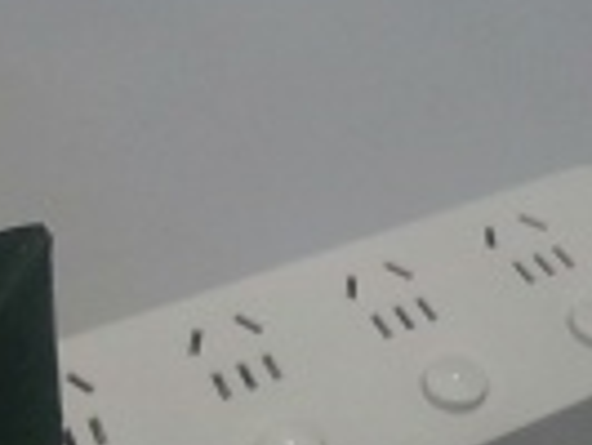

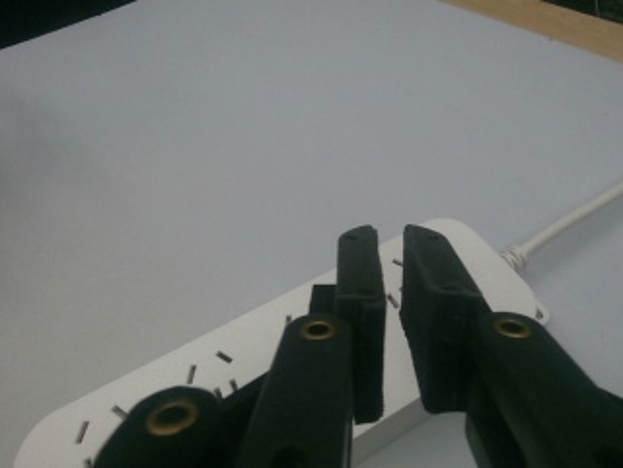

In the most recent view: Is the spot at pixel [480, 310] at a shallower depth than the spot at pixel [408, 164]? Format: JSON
{"estimate": true}

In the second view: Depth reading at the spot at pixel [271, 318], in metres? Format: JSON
{"estimate_m": 0.178}

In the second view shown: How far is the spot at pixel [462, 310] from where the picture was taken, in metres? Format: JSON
{"estimate_m": 0.070}

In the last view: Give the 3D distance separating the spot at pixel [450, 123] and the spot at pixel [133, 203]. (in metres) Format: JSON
{"estimate_m": 0.218}

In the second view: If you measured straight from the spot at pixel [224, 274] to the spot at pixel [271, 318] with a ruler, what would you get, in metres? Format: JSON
{"estimate_m": 0.066}

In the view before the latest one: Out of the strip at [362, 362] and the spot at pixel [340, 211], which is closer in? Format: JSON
{"estimate": "strip at [362, 362]"}

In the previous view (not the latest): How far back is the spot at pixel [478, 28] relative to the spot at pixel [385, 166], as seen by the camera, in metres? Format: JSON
{"estimate_m": 0.062}

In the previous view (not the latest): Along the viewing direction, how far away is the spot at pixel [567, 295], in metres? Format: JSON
{"estimate_m": 0.242}

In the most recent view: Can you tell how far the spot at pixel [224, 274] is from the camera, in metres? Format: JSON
{"estimate_m": 0.235}

